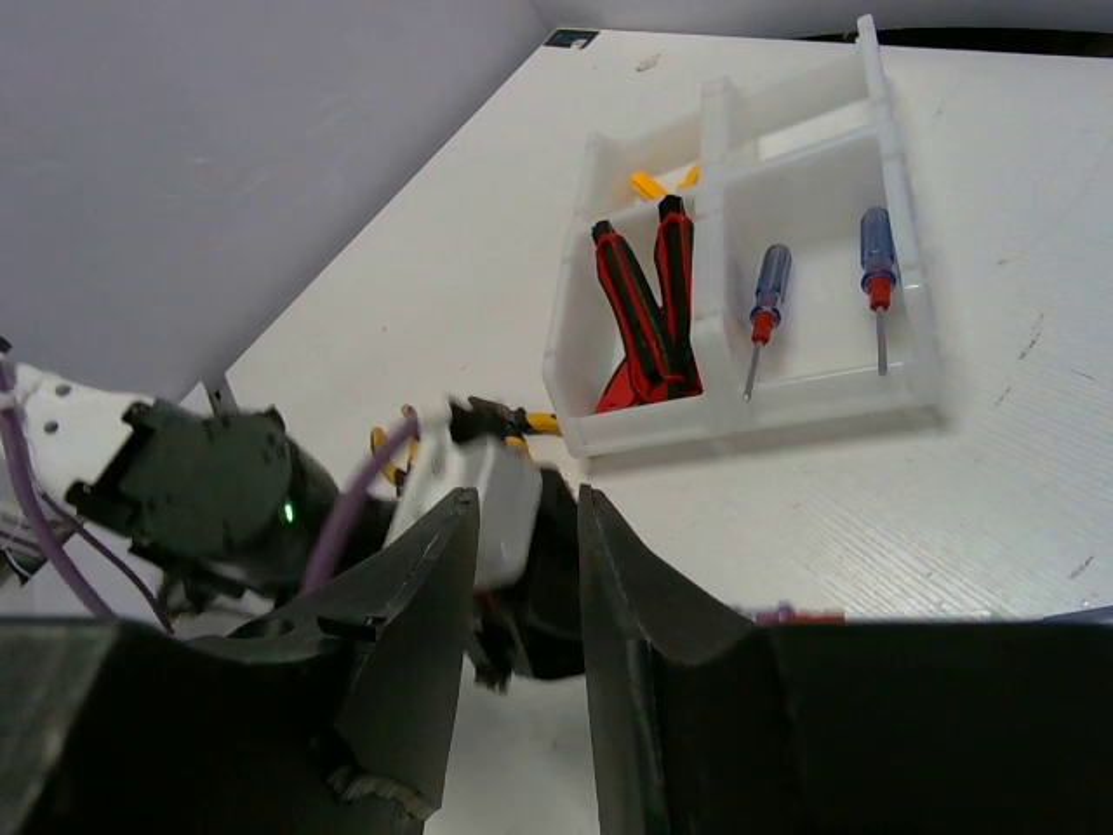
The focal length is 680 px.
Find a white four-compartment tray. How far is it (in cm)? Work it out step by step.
Location: (802, 152)
Edges: (560, 274), (910, 209)
Size in pixels = √((910 - 560)² + (274 - 209)²) = 356 px
Actual size ≈ 24.0 cm
Depth = focal length · actual size / size in pixels = 680 · 24.0 / 356 = 45.8 cm
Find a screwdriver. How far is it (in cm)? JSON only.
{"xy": [778, 260], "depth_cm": 49.9}
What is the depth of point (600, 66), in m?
0.857
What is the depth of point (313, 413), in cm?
77.5
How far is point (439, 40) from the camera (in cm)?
94.9
